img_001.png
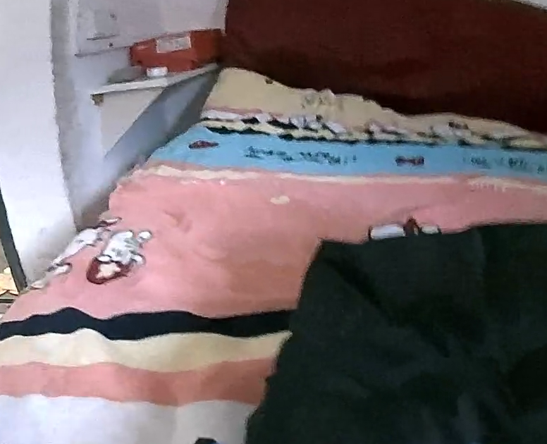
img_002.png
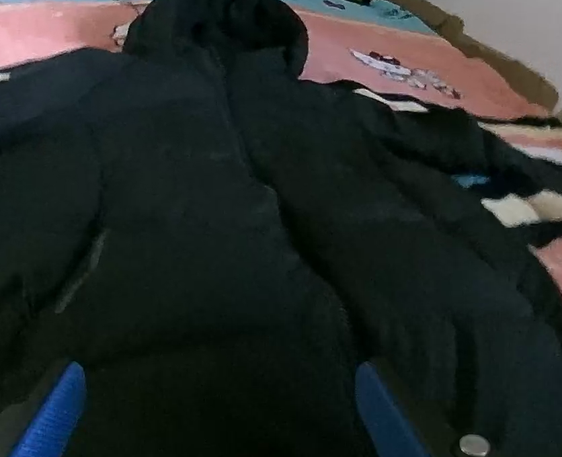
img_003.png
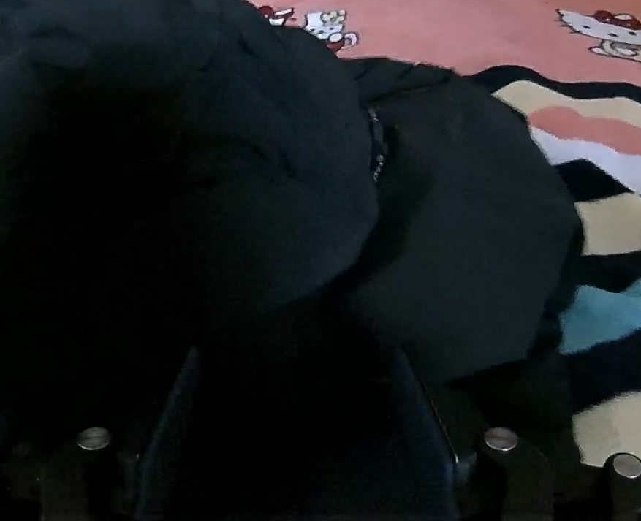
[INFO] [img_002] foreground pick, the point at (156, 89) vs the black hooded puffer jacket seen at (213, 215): the black hooded puffer jacket seen at (213, 215)
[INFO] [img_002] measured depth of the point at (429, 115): 20.6 inches
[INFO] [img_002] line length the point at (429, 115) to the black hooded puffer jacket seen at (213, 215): 15.3 inches
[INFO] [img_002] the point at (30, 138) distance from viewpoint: 12.0 inches
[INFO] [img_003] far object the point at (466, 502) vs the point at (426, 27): the point at (426, 27)
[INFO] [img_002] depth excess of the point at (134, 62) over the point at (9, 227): 8.9 inches
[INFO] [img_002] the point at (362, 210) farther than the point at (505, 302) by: 2.6 inches
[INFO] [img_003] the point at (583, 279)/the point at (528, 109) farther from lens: the point at (528, 109)
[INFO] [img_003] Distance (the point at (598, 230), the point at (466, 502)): 9.8 inches
